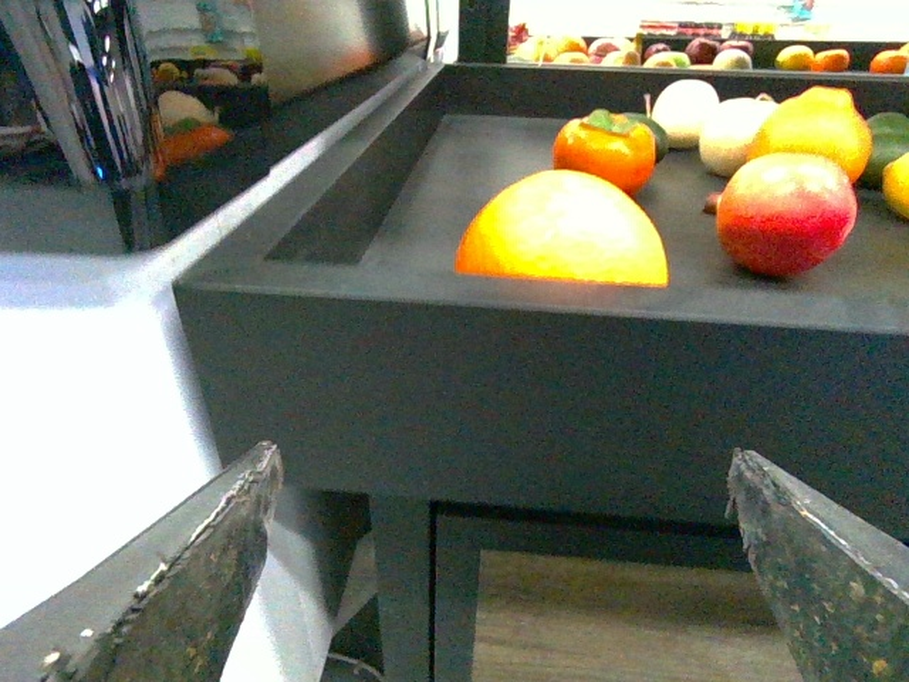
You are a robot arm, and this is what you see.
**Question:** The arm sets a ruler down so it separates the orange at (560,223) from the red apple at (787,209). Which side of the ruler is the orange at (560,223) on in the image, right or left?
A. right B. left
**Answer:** B. left

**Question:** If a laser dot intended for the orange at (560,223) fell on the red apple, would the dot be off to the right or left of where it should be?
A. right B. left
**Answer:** A. right

